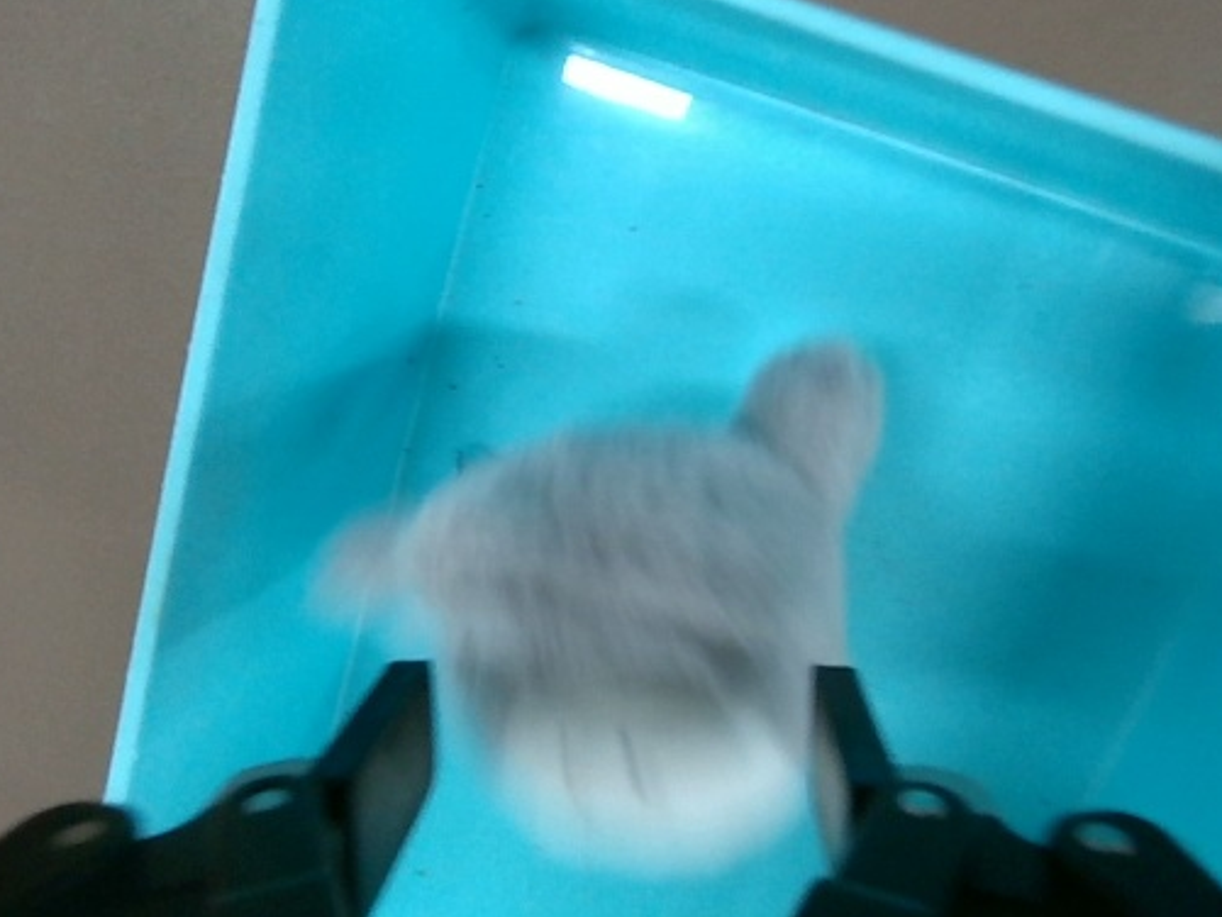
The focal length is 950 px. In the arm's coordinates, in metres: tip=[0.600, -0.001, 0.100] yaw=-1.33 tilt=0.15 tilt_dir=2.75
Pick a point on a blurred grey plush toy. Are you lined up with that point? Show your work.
Blurred grey plush toy: at (620, 642)
Spot straight below the gripper: (621, 733)
Offset right in the image ≈ 0.000 m
Offset up in the image ≈ 0.016 m
Image right, in the arm's axes = (cos(yaw), sin(yaw)) = (cos(-1.33), sin(-1.33)) = (0.238, -0.971)
Image up, in the arm's axes = (-sin(yaw), cos(yaw)) = (0.971, 0.238)
Move = offset right · image right + offset up · image up = 0.000 · (0.238, -0.971) + 0.016 · (0.971, 0.238) = (0.016, 0.004) m
New position = tip + move = (0.600, -0.001) + (0.016, 0.004) = (0.616, 0.003) m
Distance to move = √(0.016² + 0.004²) = 0.016 m
Lined up (within 0.02 m)? 0.016 < 0.02, so yes
